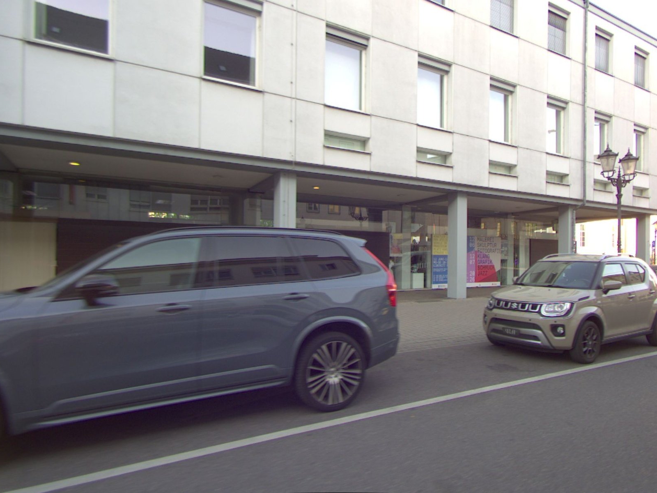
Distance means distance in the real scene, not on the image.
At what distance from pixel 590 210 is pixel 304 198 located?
1450 cm

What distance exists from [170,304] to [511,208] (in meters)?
18.2

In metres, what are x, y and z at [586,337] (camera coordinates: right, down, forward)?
(3.82, 1.29, 5.85)

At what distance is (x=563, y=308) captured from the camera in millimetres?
5739

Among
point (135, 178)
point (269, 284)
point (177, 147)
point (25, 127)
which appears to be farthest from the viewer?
point (135, 178)

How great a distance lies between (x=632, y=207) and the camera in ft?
61.1

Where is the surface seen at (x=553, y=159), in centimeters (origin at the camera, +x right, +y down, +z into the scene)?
(878, -328, 1552)

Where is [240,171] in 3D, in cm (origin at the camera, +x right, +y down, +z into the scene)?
(-239, -194, 1106)

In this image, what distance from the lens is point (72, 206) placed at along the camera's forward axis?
445 inches

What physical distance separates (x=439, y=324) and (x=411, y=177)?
5.26 metres

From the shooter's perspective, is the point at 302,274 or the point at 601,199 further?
the point at 601,199

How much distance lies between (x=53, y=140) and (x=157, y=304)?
7.01 m

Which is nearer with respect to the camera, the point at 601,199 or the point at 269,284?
the point at 269,284

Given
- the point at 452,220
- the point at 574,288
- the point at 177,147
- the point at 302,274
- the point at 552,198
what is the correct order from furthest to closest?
the point at 552,198 > the point at 452,220 > the point at 177,147 > the point at 574,288 > the point at 302,274

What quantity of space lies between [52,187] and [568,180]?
1876 centimetres

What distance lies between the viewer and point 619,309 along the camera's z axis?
6304mm

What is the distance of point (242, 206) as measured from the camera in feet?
43.9

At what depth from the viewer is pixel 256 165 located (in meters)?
10.3

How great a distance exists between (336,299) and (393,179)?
8.63m

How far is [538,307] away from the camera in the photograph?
586 cm

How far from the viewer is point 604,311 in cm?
609

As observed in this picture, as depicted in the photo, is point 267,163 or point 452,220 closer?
point 267,163

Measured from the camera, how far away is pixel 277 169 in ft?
34.9
